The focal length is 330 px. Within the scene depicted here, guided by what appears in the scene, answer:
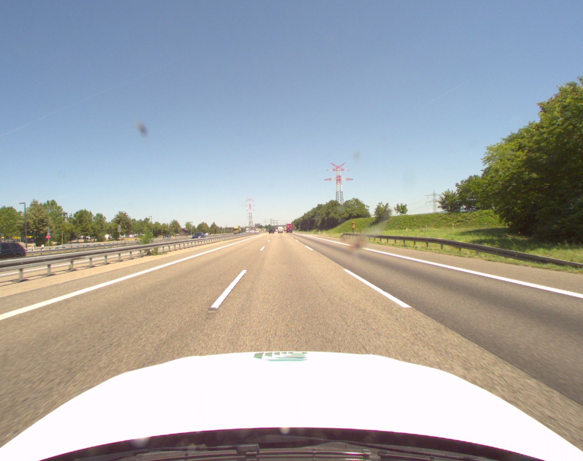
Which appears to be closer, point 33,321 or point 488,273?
point 33,321

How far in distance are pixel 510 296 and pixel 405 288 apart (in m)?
2.10

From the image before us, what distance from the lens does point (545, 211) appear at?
19.0 meters

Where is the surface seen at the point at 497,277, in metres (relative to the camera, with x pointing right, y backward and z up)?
(6.04, -10.07, -1.37)

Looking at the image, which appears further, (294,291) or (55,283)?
(55,283)

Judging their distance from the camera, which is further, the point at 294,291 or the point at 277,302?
the point at 294,291

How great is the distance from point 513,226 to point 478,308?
23.8 meters

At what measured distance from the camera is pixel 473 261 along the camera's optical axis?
1406cm

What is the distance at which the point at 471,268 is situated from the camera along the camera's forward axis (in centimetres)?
1193

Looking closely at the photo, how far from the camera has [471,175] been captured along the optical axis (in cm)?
6498

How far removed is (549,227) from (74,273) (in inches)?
916

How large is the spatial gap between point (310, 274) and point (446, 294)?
4.53 m

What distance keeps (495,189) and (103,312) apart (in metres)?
22.7

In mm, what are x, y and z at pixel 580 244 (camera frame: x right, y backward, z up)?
(13838, -16662, -652)

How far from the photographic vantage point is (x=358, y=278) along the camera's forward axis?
10.1 m

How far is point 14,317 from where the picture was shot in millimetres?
5757

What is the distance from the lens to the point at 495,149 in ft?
96.8

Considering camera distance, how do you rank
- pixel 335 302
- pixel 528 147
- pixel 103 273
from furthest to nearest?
pixel 528 147
pixel 103 273
pixel 335 302

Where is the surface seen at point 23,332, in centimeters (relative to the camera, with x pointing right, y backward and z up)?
(-409, -485, -153)

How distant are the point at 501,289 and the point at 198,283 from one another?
305 inches

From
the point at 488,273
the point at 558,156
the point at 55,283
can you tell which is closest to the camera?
the point at 55,283

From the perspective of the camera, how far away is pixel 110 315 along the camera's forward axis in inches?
229

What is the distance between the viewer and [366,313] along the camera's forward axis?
19.2 feet
